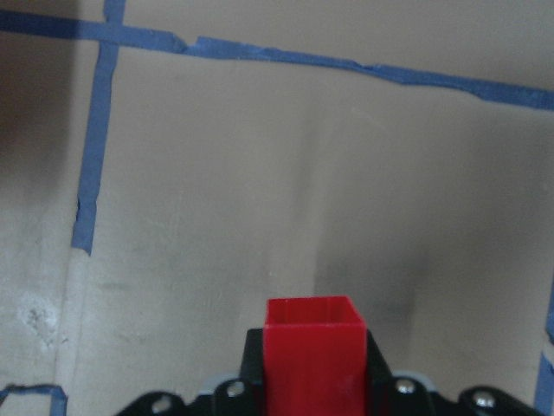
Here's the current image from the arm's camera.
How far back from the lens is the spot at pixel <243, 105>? 195 millimeters.
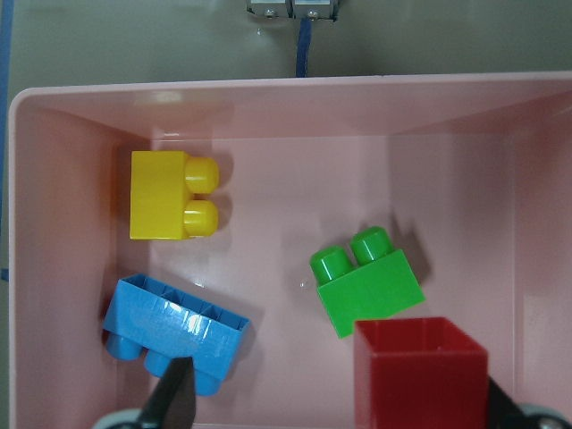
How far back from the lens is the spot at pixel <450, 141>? 302 millimeters.
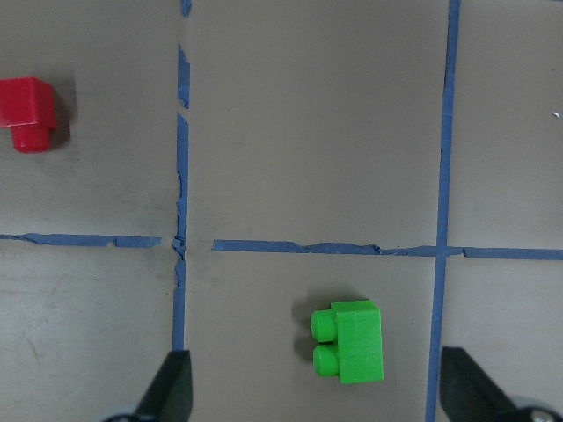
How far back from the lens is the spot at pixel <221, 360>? 374 millimeters.
